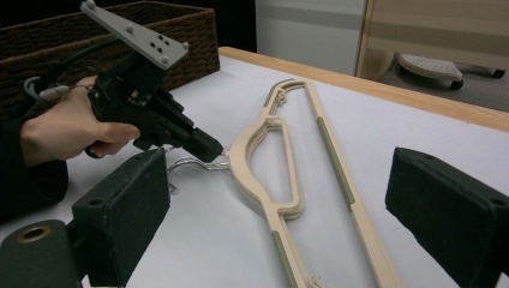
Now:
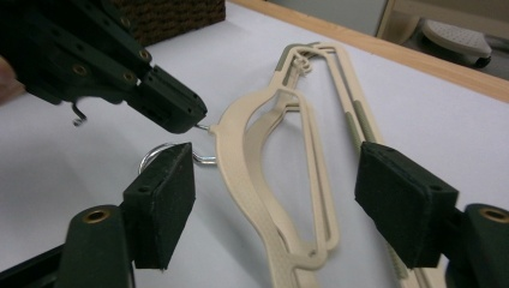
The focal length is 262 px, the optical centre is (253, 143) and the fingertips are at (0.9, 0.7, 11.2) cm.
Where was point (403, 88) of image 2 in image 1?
[356, 107]
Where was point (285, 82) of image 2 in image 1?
[270, 112]
